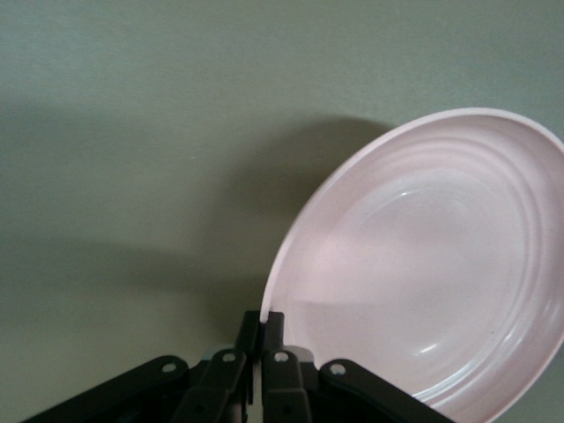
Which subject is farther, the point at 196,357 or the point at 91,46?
the point at 196,357

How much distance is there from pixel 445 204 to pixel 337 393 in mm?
110

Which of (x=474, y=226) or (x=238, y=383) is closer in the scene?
(x=238, y=383)

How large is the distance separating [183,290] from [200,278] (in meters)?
0.014

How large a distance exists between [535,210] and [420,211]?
0.201 feet

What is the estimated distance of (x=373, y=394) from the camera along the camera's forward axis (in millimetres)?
98

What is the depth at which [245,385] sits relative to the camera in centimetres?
12.1

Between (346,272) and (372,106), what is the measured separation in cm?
11.0

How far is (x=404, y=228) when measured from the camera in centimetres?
17.2

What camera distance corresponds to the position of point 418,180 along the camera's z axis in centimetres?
16.1

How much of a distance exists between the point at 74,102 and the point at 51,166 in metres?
0.040

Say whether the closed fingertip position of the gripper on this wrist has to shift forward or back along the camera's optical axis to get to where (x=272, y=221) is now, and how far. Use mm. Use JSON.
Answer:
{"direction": "forward", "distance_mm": 62}

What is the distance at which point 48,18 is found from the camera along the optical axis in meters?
0.182

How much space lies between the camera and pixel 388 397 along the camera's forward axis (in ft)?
0.318

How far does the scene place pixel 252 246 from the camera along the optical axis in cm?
22.9

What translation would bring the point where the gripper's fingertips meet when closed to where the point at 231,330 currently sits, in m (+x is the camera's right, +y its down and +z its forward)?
(-0.027, 0.019, 0.076)

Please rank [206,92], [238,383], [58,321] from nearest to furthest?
1. [238,383]
2. [206,92]
3. [58,321]

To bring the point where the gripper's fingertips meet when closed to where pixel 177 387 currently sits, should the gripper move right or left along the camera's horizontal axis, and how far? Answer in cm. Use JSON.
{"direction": "left", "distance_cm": 2.4}

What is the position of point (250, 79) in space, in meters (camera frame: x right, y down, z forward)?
(-0.020, -0.081, 0.203)

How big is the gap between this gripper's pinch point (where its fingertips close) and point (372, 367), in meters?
0.065

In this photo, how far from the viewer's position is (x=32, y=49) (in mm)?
185

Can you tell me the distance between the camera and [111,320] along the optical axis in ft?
0.755

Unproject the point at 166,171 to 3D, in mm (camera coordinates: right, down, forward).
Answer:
(-73, -27, 210)

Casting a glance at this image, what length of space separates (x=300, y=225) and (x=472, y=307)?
0.119m

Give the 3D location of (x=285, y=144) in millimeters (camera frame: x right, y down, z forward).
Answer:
(1, -44, 215)

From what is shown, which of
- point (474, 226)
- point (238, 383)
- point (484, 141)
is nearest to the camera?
point (238, 383)

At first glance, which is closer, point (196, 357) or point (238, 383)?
point (238, 383)
